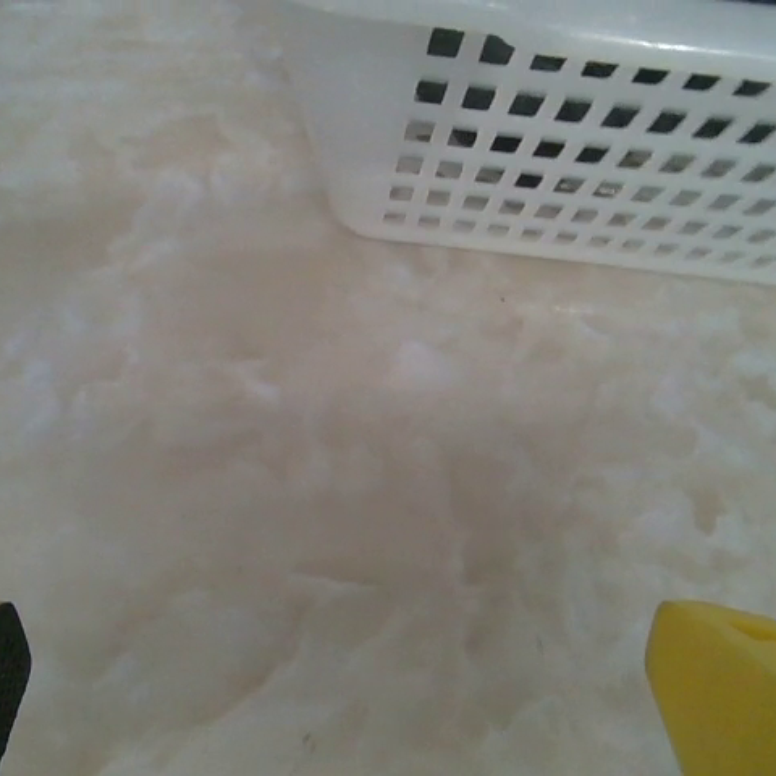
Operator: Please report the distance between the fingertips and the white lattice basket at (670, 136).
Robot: 0.126 m.
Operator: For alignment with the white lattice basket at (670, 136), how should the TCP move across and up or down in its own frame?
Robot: 0.074 m right, 0.063 m up.
